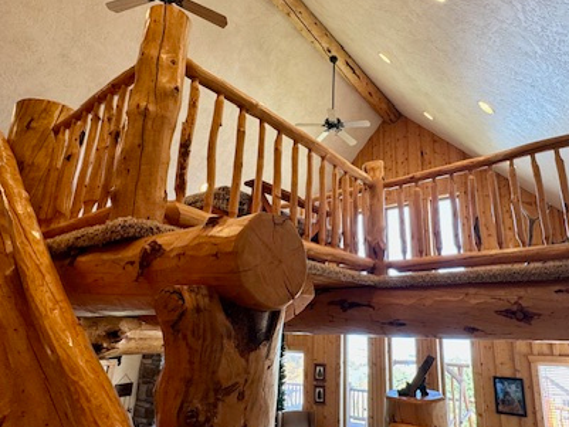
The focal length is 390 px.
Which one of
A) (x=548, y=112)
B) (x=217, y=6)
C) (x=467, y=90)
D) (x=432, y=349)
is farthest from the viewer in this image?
(x=432, y=349)

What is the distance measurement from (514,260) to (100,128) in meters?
2.51

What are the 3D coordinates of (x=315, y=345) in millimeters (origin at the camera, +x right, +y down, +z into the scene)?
(710, 2734, 7971)

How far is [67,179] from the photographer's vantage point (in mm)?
2607

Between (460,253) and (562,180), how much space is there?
0.76 m

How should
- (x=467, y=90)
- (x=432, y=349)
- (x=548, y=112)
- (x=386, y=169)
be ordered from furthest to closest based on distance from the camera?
1. (x=386, y=169)
2. (x=432, y=349)
3. (x=467, y=90)
4. (x=548, y=112)

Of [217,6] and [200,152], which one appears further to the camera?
[200,152]

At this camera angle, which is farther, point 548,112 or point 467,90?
point 467,90

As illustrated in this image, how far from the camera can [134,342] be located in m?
4.08

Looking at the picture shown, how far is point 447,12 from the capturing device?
9.87 ft

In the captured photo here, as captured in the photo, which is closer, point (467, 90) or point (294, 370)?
point (467, 90)

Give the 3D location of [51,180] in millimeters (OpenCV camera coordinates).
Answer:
(-1407, -198, 2734)

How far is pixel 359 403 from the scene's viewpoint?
7.35m

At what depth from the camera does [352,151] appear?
807cm

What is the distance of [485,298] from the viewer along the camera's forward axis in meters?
2.03

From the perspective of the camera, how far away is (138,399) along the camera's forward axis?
26.1ft

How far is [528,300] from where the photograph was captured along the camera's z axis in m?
1.91

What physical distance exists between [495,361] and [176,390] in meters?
6.34

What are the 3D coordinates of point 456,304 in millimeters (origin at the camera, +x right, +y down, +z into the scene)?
(1010, 532, 2115)

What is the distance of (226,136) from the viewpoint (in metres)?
6.12

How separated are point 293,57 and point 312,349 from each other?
18.3ft

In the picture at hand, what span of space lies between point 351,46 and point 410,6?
267 cm

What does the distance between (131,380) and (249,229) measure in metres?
8.22
